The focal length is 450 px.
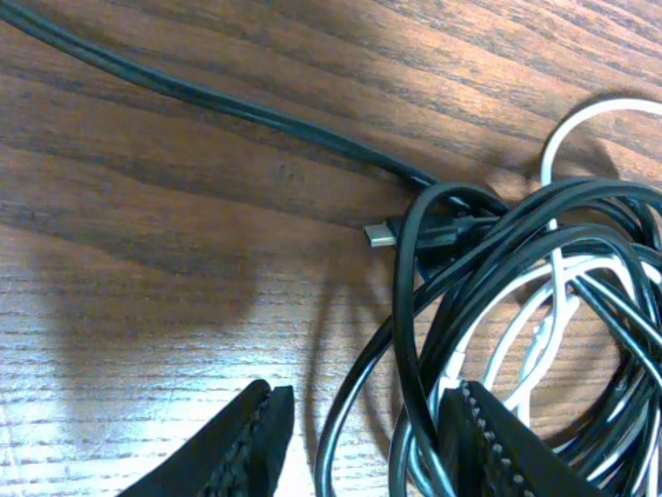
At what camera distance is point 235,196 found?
0.114 meters

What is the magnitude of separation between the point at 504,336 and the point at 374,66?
0.299 ft

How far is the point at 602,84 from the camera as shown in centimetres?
14.5

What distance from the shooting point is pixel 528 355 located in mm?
146

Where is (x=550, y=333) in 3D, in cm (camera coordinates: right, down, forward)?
(7.1, 2.7, 13.8)

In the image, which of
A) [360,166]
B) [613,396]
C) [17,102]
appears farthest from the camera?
[613,396]

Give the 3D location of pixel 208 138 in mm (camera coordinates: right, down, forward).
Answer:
(-29, -26, 110)

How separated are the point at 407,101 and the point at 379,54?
0.048ft

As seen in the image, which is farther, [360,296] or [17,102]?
[360,296]

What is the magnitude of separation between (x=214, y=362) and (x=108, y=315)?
2.7 centimetres

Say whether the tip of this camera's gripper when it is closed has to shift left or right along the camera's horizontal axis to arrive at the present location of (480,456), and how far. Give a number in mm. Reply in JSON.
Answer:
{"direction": "right", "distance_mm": 19}

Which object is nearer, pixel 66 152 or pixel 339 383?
pixel 66 152

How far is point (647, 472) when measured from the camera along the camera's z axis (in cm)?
15.8

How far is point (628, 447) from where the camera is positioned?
152mm

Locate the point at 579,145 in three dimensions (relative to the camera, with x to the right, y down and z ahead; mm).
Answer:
(84, -35, 145)

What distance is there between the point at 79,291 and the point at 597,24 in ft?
0.566

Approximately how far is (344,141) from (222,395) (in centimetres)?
7.3

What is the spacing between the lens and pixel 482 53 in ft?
0.426

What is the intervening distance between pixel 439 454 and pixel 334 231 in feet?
0.204

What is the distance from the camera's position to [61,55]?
100 mm

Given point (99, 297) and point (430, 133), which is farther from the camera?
point (430, 133)

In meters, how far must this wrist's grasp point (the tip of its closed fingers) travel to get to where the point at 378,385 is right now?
0.038

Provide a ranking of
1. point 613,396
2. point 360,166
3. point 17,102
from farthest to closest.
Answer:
point 613,396 > point 360,166 > point 17,102

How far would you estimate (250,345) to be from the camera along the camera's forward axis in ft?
0.390

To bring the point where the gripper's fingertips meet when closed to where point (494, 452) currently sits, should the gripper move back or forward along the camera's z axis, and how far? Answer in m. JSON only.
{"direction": "back", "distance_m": 0.027}

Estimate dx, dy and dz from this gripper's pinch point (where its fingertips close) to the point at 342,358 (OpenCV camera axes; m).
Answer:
(-0.003, -0.003, 0.032)

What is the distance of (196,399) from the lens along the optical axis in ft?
0.382
